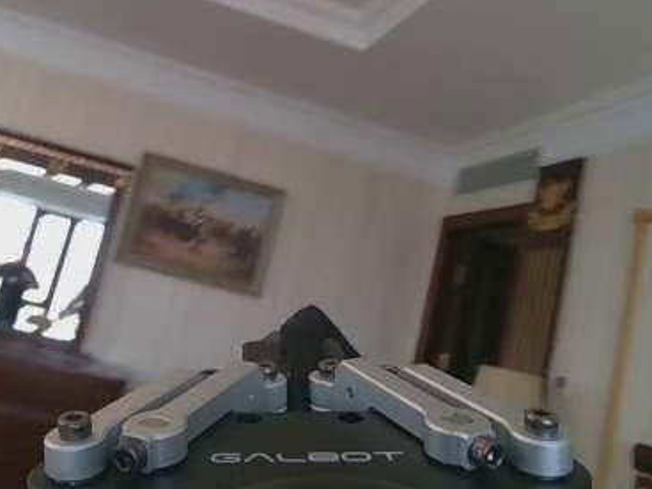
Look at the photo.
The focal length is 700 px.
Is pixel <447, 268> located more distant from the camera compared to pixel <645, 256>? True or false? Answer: True
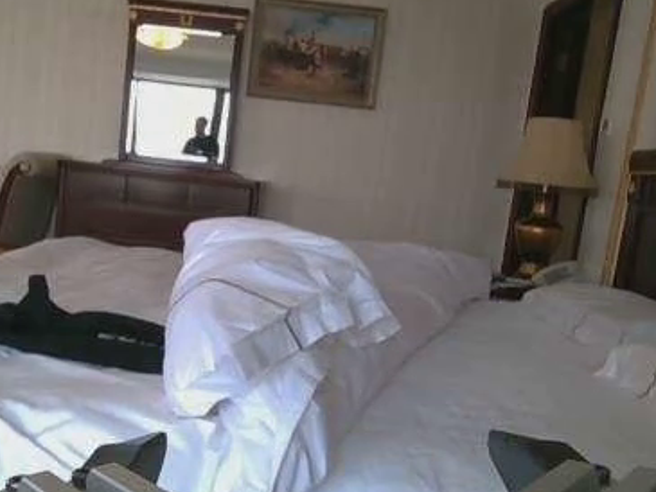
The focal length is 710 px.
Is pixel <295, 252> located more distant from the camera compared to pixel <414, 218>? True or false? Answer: False
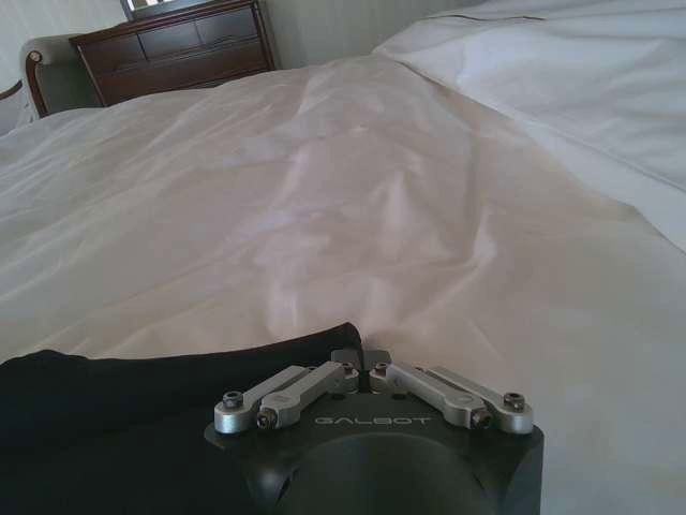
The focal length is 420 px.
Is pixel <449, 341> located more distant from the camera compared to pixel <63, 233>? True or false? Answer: False
